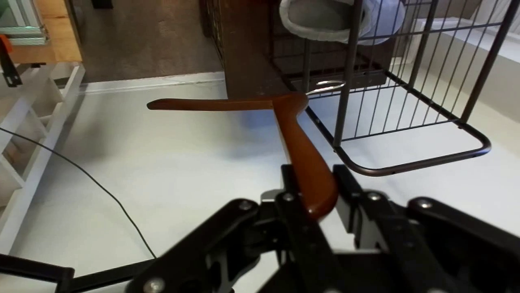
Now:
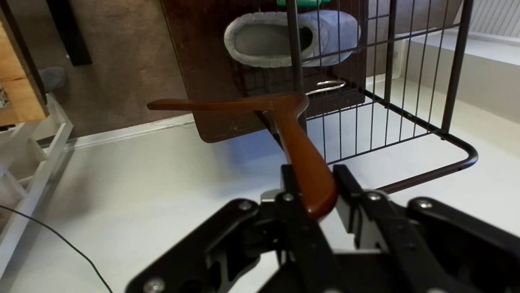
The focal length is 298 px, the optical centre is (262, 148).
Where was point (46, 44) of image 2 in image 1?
out of view
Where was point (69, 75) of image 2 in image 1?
[87, 17]
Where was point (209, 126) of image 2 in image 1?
[237, 89]
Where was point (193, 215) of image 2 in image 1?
[207, 171]
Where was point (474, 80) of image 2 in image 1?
hidden
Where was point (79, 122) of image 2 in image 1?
[91, 67]
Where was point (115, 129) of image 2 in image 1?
[126, 79]
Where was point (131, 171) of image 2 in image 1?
[145, 123]
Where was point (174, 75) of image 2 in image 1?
[192, 31]
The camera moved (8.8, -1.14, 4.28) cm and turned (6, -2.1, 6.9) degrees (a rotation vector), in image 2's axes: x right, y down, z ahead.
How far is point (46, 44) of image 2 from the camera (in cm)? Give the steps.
In image 1: out of view, so can't triangulate
Depth ≈ 123.1 cm
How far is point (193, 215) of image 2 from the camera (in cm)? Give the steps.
In image 1: (207, 171)
Lens distortion: small
Without the rotation = (207, 171) rotated by (-6, 2.1, -6.9) degrees = (223, 208)
Disparity in x = 223 - 193 = 30 px
Pixels from centre = 223 - 262 = -39 px
Depth = (focal length × move right - pixels from centre × move ahead) / disparity = (298 × 8.8 - (-39) × 4.28) / 30 = (2622.4 - (-166.92)) / 30 = 2789.32 / 30 = 93.0 cm
